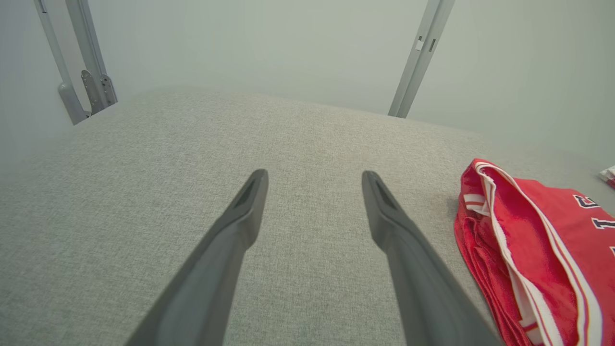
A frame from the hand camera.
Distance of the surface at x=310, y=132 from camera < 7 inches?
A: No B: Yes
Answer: A
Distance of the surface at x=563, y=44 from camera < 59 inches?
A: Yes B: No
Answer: A
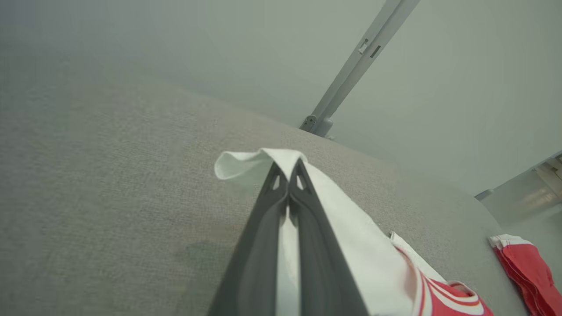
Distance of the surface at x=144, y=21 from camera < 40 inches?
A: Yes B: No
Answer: A
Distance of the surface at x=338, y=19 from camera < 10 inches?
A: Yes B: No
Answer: B
